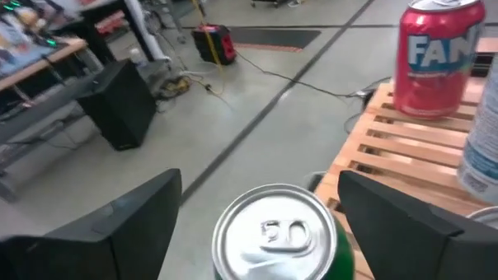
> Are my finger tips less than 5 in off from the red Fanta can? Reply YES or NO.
NO
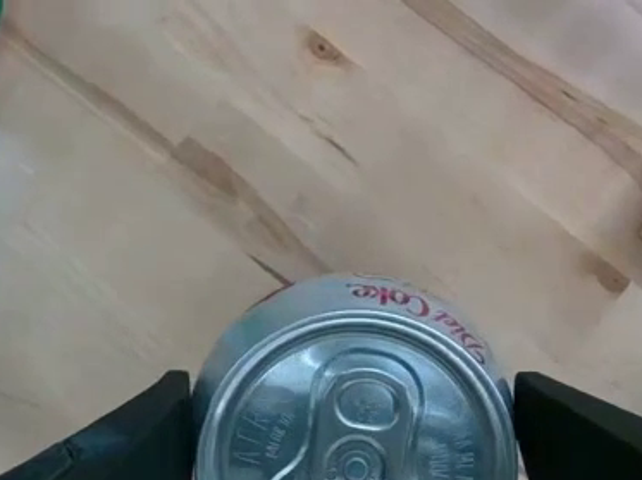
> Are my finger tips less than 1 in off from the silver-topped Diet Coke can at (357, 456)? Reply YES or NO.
YES
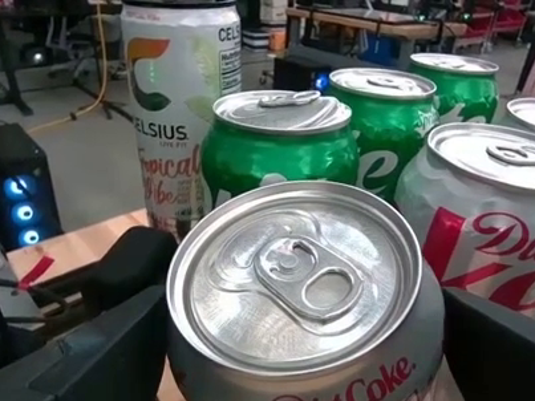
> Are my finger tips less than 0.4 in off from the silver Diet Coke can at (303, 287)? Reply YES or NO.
NO
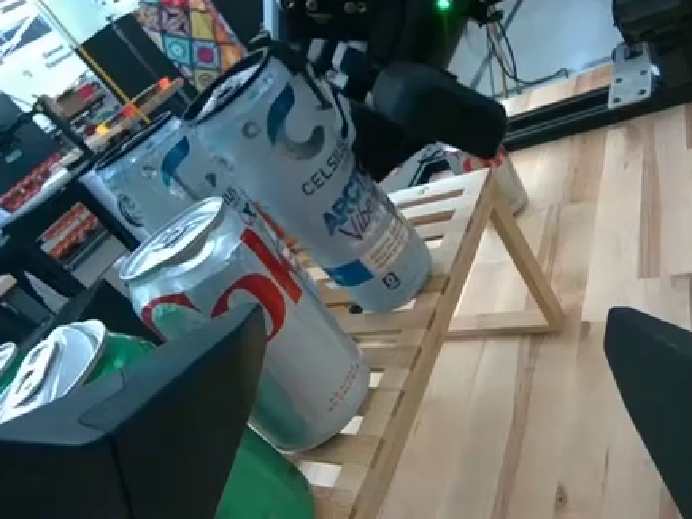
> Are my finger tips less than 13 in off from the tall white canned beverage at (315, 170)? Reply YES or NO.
YES
